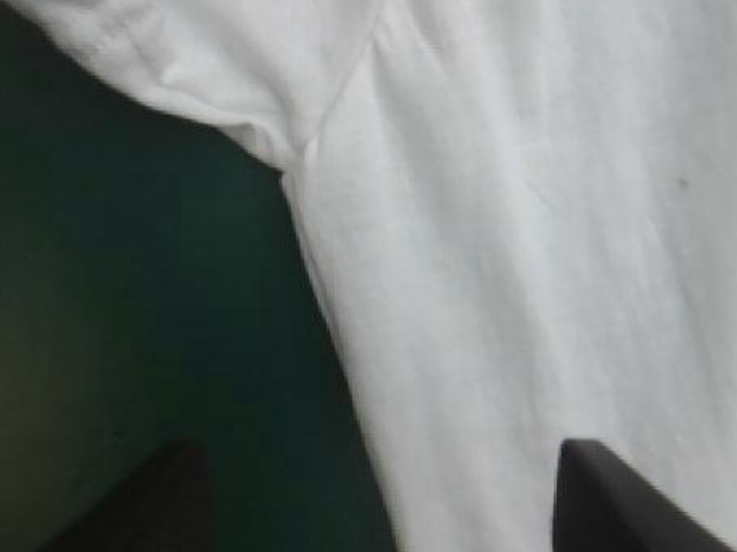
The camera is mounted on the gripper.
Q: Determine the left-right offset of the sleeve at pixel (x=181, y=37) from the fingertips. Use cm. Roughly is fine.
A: Close to 4 cm to the left.
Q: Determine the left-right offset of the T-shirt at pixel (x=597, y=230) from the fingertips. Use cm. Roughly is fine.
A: Close to 5 cm to the right.
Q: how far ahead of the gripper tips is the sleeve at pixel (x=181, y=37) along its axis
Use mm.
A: Looks like 79 mm.
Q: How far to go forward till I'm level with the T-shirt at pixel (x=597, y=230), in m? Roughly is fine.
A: About 0.08 m, forward only.
